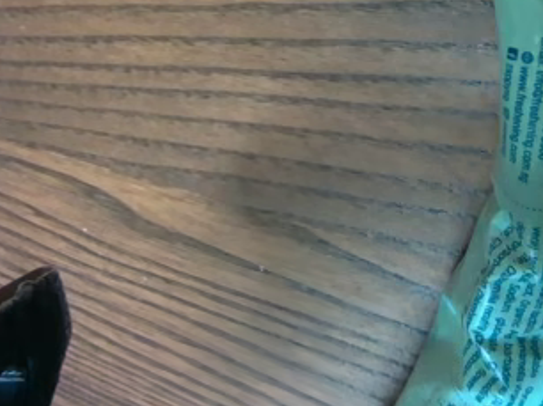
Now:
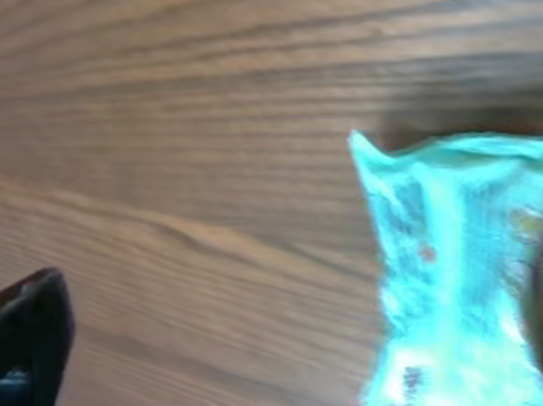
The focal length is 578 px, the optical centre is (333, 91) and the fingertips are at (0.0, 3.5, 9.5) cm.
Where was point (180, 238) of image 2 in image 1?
[106, 204]
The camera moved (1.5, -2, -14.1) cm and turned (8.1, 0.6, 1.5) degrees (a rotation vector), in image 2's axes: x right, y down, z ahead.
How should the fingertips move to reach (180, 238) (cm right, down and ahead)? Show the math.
Match in image 1: (106, 204)
Lens distortion: small
With the camera's turn undone = (106, 204) rotated by (-8.1, -0.6, -1.5) degrees = (94, 299)
Parallax in x = 94 - 180 = -86 px
Pixels from centre = 94 - 333 = -239 px
Depth = (focal length * move right - pixels from centre * move ahead) / parallax = (578 * 1.5 - (-239) * (-14.1)) / (-86) = (867 - 3369.9) / (-86) = -2502.9 / (-86) = 29.1 cm
Right of the camera = (x - centre x) * depth / focal length = (180 - 333) * 29.1 / 578 = -7.7 cm
Down from the camera = (y - centre y) * depth / focal length = (238 - 91) * 29.1 / 578 = 7.4 cm
From the fingertips = (right, down, depth) - fingertips = (-7.7, 7.4, 29.1) - (0.0, 3.5, 9.5) = (-7.7, 3.9, 19.6) cm
Is that point where the fingertips would close? no
